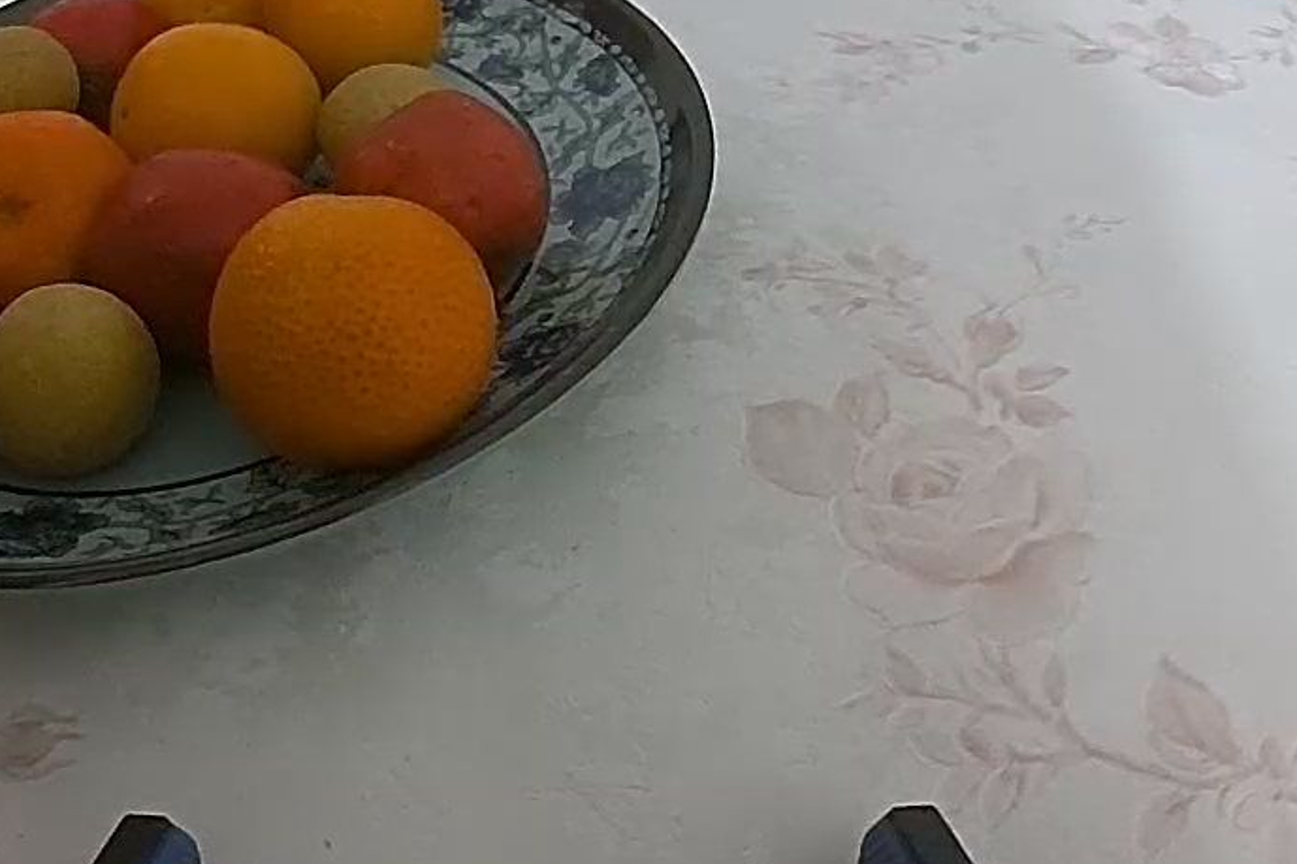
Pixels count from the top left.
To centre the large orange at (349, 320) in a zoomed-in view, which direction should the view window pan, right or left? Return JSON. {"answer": "left"}
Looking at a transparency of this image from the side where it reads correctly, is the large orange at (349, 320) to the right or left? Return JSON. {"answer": "left"}
